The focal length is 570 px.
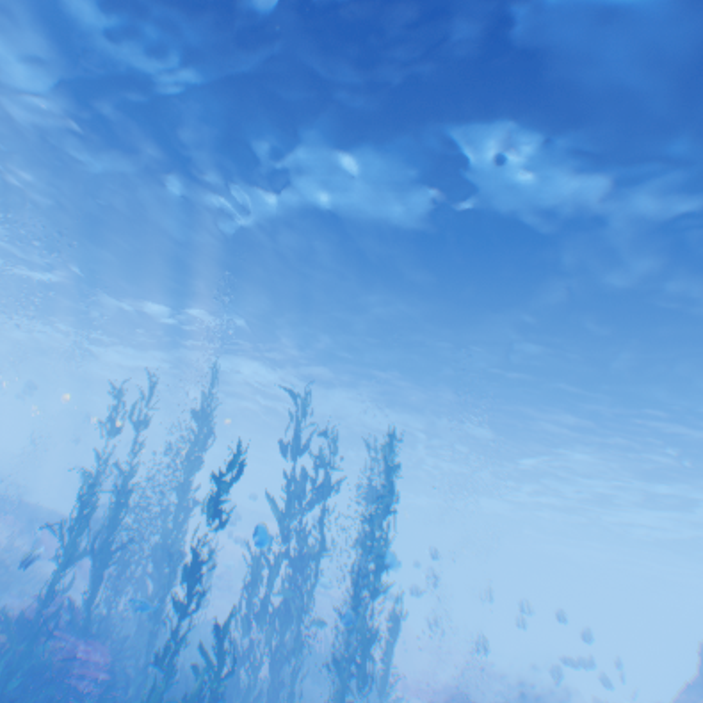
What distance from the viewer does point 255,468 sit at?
74.2 meters

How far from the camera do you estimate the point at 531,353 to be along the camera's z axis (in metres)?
21.7

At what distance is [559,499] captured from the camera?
46.0 m

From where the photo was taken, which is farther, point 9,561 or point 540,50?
point 9,561

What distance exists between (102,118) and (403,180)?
767 cm

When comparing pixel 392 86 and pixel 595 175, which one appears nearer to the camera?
pixel 392 86

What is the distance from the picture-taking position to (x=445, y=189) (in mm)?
13521

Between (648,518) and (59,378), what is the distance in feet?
153

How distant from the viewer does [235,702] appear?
14416mm

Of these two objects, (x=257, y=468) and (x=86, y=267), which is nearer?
(x=86, y=267)

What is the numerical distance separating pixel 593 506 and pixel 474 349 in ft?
92.8

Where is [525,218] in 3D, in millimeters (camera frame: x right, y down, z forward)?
(4102, -3290, 14077)

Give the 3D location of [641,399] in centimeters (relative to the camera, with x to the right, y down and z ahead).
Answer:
(1075, 158, 2381)

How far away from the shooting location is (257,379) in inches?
1317

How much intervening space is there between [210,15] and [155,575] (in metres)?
14.4

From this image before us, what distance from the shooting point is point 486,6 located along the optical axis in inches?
348

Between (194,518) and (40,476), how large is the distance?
41.3 ft

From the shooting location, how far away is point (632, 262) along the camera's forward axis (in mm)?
15105

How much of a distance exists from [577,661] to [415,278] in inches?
633

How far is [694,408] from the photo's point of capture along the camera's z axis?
23.5 metres

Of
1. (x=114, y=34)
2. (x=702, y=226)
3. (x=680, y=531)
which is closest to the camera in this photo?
(x=114, y=34)

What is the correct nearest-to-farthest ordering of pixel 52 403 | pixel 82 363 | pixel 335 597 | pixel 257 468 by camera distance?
pixel 335 597 < pixel 82 363 < pixel 52 403 < pixel 257 468

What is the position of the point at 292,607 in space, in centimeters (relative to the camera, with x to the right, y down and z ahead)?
(-150, 589, 1424)
